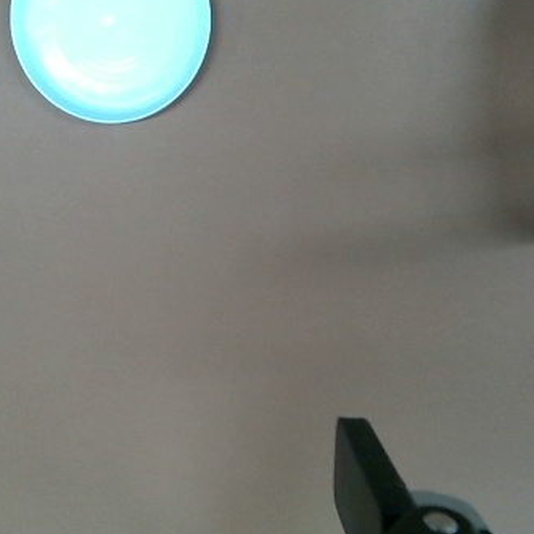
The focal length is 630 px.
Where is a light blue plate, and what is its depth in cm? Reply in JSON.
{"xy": [111, 0], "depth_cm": 57.6}
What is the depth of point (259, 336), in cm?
63.6
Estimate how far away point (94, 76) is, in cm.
59.0
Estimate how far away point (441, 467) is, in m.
0.654
